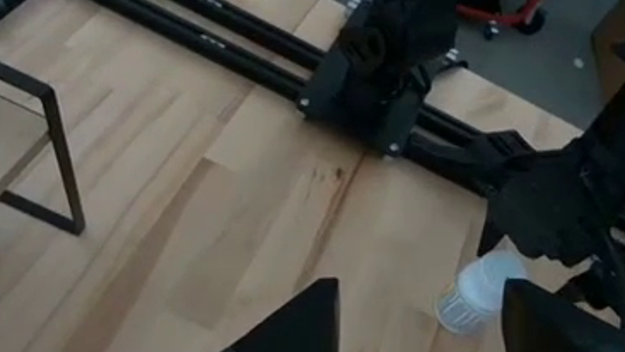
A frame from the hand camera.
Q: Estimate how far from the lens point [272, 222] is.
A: Somewhere near 0.541 m.
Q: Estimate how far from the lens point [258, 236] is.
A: Somewhere near 0.529 m.
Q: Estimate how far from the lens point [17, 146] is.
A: Somewhere near 0.362 m.
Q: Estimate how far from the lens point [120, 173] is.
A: Somewhere near 0.536 m.
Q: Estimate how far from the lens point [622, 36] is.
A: Somewhere near 2.141 m.
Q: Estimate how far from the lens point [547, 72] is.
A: Somewhere near 2.137 m.
